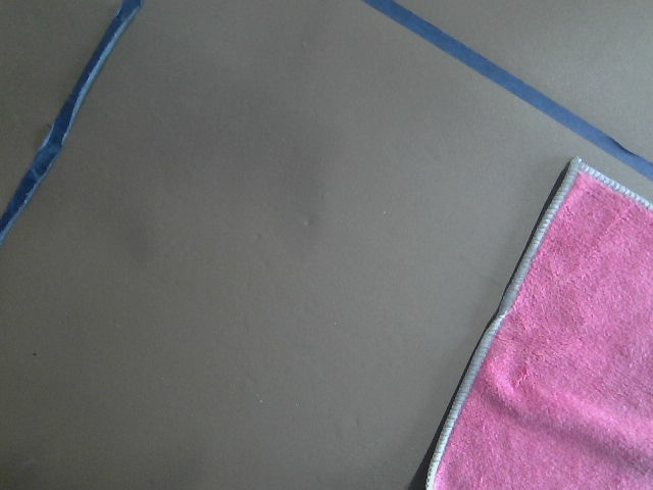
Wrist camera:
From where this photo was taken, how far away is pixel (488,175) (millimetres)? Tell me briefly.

Maybe 297 mm.

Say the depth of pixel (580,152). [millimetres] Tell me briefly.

306 mm from the camera.

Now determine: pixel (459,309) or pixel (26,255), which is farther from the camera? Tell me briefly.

Probably pixel (459,309).

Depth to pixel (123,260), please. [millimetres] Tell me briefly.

266 mm or so.

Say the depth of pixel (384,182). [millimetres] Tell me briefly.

Looks like 287 mm.

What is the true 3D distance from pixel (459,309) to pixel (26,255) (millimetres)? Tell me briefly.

About 252 mm.

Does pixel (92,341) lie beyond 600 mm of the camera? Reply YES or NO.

NO.

